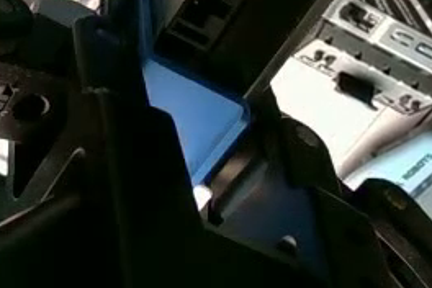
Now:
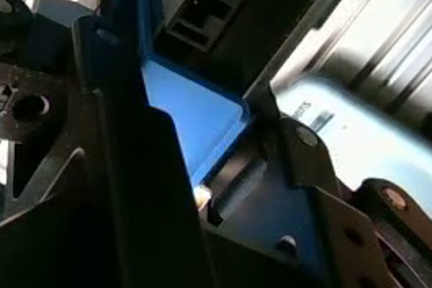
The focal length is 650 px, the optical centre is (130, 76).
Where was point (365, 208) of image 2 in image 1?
on the gripper
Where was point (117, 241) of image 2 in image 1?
on the gripper
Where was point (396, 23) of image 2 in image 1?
out of view
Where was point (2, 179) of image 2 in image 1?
hidden
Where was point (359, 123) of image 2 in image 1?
out of view
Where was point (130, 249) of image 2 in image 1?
on the gripper
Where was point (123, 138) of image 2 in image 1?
on the gripper
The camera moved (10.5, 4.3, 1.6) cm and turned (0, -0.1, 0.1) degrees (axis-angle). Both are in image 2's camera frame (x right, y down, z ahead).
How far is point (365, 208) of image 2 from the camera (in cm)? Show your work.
Match in image 1: it moves with the camera, so can't triangulate
Estimated depth ≈ 12.1 cm
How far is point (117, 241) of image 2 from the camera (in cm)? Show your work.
Match in image 1: it moves with the camera, so can't triangulate
Estimated depth ≈ 7.4 cm
